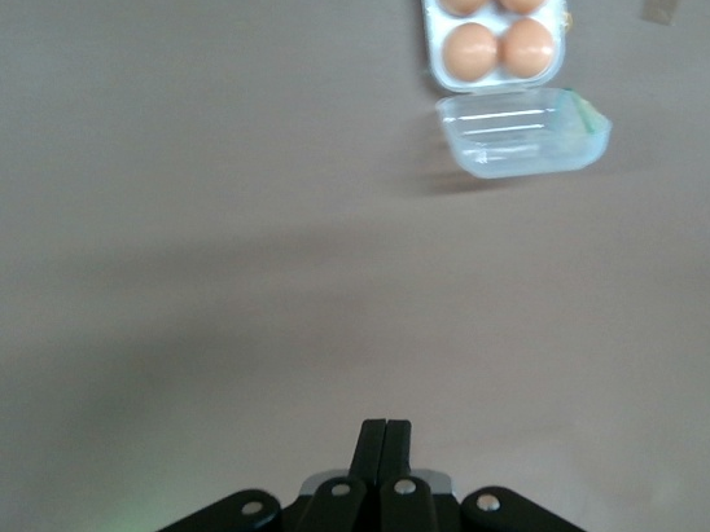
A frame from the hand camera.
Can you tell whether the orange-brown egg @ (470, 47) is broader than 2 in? nope
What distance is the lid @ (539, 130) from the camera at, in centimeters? 40.0 cm
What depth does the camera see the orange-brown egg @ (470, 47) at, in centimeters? 35.7 cm
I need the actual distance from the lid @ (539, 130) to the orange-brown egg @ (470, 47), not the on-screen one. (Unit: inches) 3.4 in
